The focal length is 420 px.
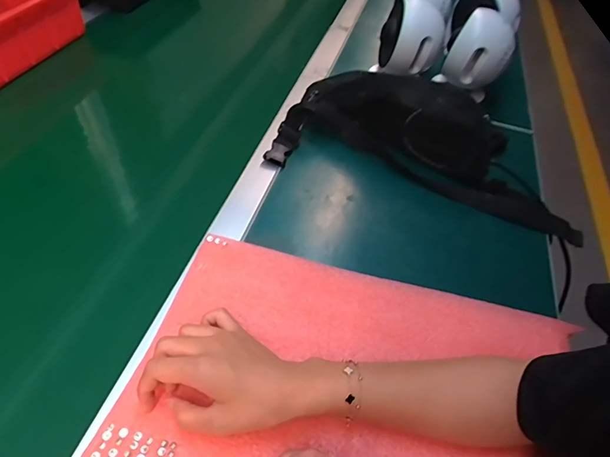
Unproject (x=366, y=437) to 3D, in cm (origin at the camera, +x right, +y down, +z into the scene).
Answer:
(4.9, 16.7, 33.6)

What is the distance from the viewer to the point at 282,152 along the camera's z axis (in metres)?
0.559

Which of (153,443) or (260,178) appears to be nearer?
(153,443)

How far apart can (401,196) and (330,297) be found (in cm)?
19.3

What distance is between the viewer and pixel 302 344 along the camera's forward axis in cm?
38.1

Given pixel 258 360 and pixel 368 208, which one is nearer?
pixel 258 360

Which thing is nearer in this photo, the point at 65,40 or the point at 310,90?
the point at 310,90

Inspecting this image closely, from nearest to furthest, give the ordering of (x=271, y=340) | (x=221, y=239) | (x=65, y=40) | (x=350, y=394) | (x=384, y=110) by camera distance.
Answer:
(x=350, y=394)
(x=271, y=340)
(x=221, y=239)
(x=384, y=110)
(x=65, y=40)

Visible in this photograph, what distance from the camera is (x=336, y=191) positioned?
20.99 inches

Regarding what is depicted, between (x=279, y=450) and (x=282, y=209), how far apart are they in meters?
0.266

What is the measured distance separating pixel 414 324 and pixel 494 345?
76 millimetres

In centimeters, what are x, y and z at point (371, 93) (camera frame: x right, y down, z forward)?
(9.2, -18.5, 57.7)

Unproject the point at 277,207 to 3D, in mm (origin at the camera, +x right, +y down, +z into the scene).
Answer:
(-34, -26, 508)

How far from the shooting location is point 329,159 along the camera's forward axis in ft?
1.909

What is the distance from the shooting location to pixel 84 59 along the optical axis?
79.1 centimetres

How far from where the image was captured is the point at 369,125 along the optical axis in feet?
1.934

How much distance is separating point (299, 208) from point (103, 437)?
30.3 centimetres

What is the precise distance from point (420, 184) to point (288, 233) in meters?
0.197

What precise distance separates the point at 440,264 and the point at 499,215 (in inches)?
4.02

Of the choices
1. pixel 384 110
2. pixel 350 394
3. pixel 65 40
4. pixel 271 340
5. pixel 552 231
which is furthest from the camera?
pixel 65 40

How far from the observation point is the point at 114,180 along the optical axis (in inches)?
40.96

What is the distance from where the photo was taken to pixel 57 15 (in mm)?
662

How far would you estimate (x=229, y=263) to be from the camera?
0.425m
